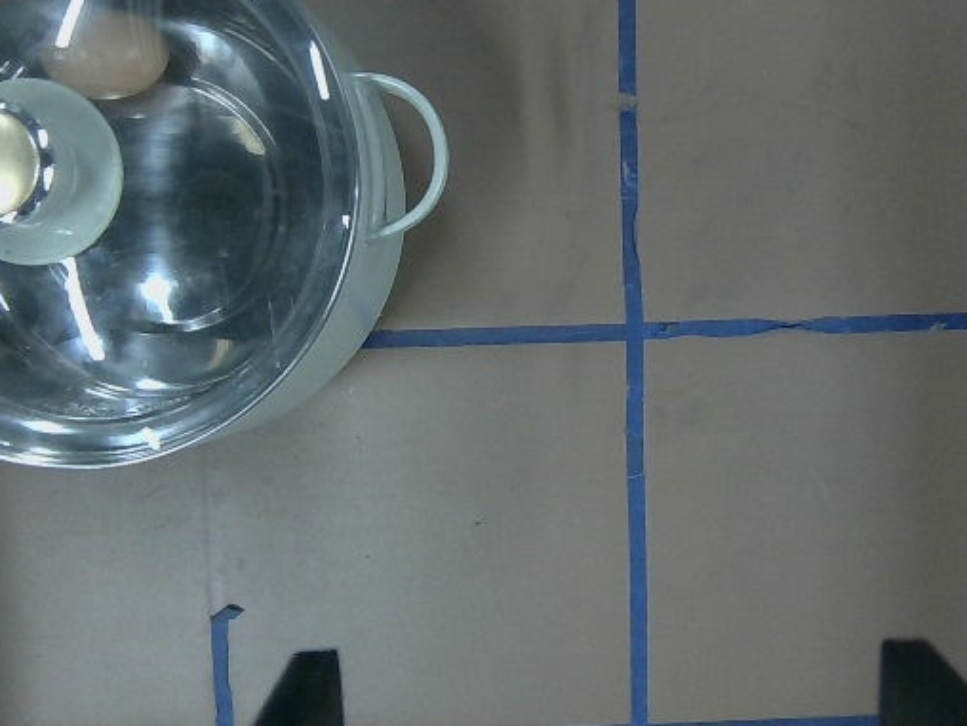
Prompt: In the left-right direction, how far is the lid from the fingers?
Response: 8.5 inches to the left.

Prompt: How much more must the gripper move forward for its fingers to be level with the tan egg seen at (113, 58)?
Response: 11.0 inches.

Prompt: Gripper needs to face the tan egg seen at (113, 58). What's the shift across and up/down?
Response: 8.6 inches to the left, 6.7 inches up.

